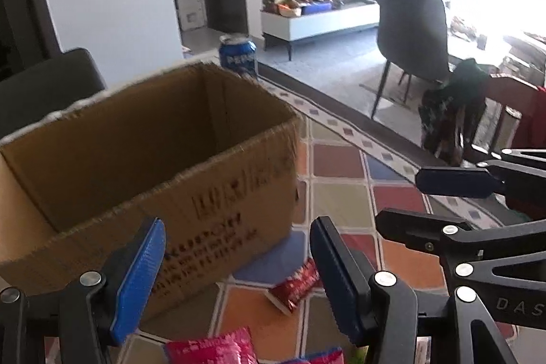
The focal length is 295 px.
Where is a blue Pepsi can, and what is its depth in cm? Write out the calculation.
Position in the image: (238, 56)
Opposite edges: (218, 56), (256, 55)
Span in pixels = sqrt((256 - 218)**2 + (56 - 55)**2) = 38 px
Physical span ~ 6.2 cm
Distance from the camera = focal length * physical span / span in pixels = 295 * 6.2 / 38 = 48.1 cm
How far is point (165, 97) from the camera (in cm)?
28.7
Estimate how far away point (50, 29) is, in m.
1.026
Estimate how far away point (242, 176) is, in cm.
19.0
